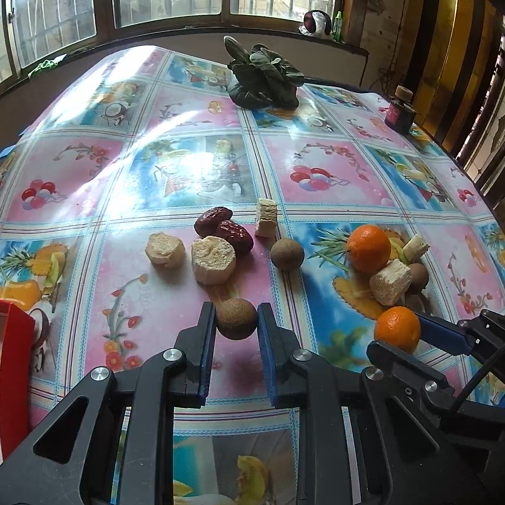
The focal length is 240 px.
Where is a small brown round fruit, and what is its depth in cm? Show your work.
Location: (237, 319)
Edge pixels: (236, 297), (236, 340)
Size in pixels = 340 − 297 = 43 px
Physical size ≈ 2.1 cm
Depth = focal length × physical size / size in pixels = 240 × 2.1 / 43 = 11.7 cm
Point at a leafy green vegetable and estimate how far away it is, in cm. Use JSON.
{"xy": [263, 80], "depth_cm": 30.2}
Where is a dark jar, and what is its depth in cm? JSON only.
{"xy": [399, 110], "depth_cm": 30.6}
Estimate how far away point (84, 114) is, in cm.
24.1
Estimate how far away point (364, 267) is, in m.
0.151
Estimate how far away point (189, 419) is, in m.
0.108
